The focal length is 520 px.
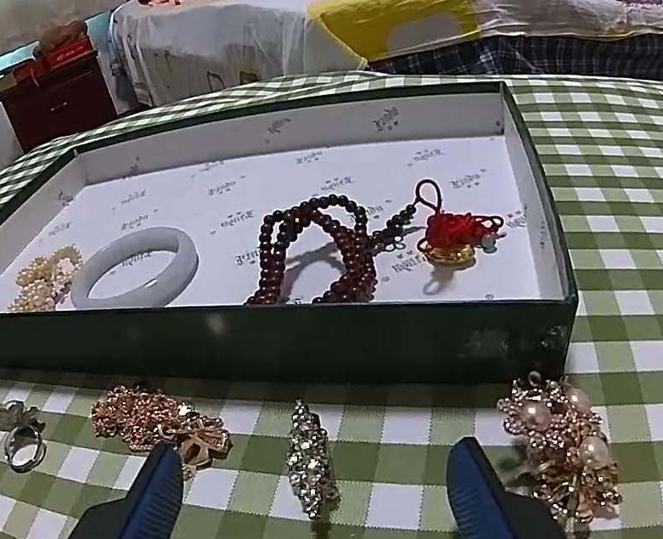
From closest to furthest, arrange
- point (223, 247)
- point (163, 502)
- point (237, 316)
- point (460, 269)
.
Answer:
point (163, 502) < point (237, 316) < point (460, 269) < point (223, 247)

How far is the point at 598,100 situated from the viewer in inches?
13.43

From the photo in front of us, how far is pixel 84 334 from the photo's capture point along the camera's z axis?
0.184m

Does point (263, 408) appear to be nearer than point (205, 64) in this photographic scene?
Yes

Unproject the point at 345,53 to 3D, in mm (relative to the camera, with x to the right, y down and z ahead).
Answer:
(16, -240, 544)

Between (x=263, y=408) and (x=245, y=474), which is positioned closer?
(x=245, y=474)

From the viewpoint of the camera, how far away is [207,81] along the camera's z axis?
94.7 cm

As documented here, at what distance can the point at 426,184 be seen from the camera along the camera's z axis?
27.5 centimetres

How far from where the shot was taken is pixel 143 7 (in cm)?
185.7

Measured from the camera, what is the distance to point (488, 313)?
14.3cm

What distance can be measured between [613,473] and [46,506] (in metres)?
0.185

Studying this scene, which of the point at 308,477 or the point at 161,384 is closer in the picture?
the point at 308,477

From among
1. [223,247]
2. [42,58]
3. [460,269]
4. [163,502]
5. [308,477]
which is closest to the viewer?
[163,502]

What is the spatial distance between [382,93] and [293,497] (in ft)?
0.833

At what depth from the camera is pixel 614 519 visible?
0.114m

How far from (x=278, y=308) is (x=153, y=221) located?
0.182 meters

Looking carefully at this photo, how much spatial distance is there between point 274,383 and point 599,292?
0.431 feet

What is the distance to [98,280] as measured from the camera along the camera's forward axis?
0.862ft

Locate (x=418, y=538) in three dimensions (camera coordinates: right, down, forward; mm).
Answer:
(24, 71, 124)

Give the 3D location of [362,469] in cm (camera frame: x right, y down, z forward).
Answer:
(1.0, 5.9, 14.6)

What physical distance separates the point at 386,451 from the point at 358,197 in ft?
0.518

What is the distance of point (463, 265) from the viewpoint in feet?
0.700

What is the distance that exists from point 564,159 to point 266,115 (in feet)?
0.631
